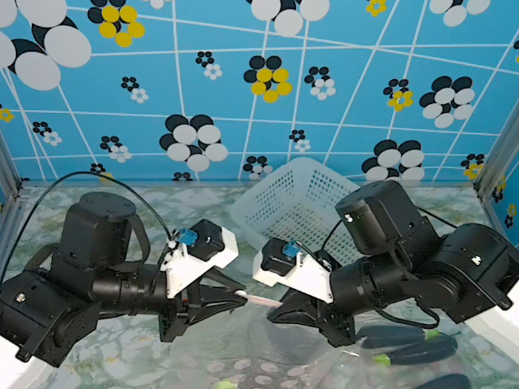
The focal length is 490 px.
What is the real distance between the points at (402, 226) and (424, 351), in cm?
52.6
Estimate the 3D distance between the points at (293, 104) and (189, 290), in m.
0.702
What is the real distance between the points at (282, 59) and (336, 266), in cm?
57.1
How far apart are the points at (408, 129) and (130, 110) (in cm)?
63.5
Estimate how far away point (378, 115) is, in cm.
112.3
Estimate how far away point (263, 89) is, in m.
1.078
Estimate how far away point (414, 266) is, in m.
0.480
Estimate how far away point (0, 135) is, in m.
1.151
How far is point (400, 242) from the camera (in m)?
0.477
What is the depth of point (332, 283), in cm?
55.2
